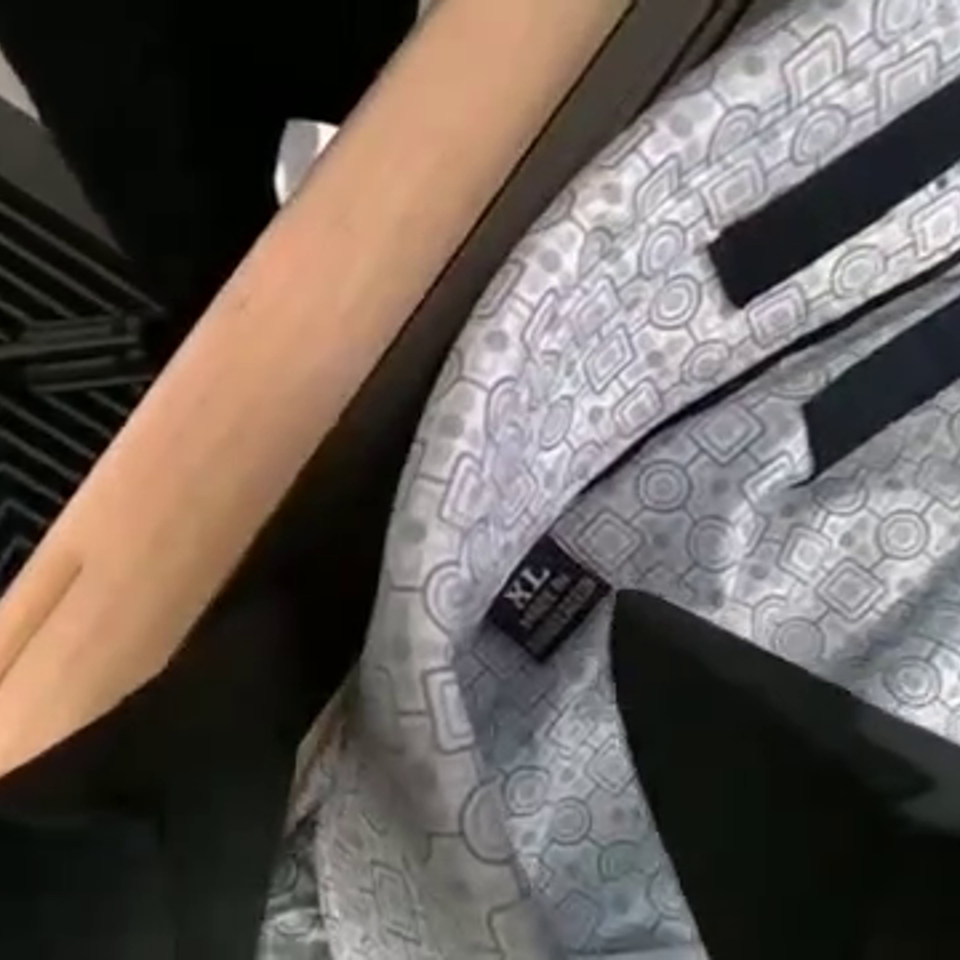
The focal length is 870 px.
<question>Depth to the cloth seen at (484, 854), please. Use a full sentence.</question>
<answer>By my estimate, the cloth seen at (484, 854) is 3.5 inches from the camera.</answer>
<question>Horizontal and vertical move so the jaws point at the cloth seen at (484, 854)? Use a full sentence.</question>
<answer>Centering the claw on the cloth seen at (484, 854) means moving it 0.0 inches to the right and 0.5 inches down.</answer>
